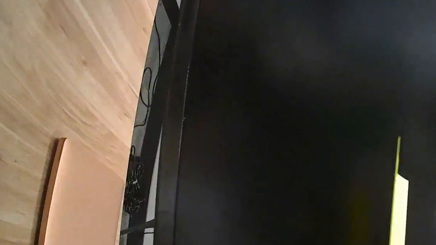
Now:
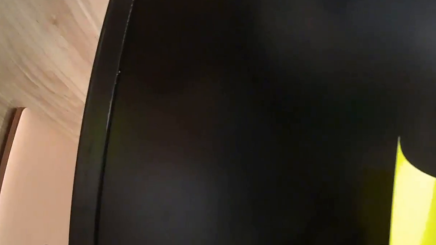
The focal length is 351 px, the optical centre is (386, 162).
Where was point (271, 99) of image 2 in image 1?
[289, 134]
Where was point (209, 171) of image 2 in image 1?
[251, 182]
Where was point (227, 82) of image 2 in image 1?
[259, 124]
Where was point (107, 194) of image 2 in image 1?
[182, 201]
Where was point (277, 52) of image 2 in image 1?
[291, 102]
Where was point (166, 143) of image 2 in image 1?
[221, 165]
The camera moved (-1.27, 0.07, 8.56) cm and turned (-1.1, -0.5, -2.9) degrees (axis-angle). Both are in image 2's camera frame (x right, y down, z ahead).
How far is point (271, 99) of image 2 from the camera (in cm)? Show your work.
Same point in image 1: (289, 134)
Lens distortion: small
Corrected for the turn = (289, 134) rotated by (1.1, 0.5, 2.9) degrees = (294, 122)
Shift in x = 294 - 271 = 23 px
Pixels from centre = 294 - 386 = -92 px
Depth = (focal length × move right - pixels from centre × move ahead) / shift = (351 × (-1.27) - (-92) × 8.56) / 23 = (-445.77 - (-787.52)) / 23 = 341.75 / 23 = 14.9 cm
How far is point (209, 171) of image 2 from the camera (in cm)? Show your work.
Same point in image 1: (251, 182)
Lens distortion: too large to triangulate
Estimated depth ≈ 14.8 cm
